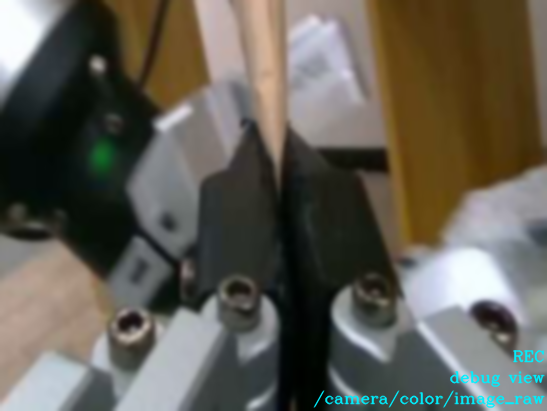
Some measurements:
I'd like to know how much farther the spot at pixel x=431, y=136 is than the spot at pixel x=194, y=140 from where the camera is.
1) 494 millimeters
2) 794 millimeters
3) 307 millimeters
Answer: 1
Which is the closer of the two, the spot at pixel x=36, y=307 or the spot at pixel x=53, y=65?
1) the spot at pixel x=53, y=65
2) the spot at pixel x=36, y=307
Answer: 1
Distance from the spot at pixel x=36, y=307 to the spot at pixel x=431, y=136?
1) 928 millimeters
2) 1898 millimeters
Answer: 1
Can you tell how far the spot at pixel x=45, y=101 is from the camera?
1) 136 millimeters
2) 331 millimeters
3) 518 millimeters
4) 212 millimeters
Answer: 1
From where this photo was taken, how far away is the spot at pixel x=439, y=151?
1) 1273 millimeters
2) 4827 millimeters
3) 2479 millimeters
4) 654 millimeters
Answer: 4
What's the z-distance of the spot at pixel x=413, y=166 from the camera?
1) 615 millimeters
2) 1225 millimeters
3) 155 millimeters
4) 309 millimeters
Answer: 1
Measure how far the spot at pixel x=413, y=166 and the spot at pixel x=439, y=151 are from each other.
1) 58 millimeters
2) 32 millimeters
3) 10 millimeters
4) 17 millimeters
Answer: 1
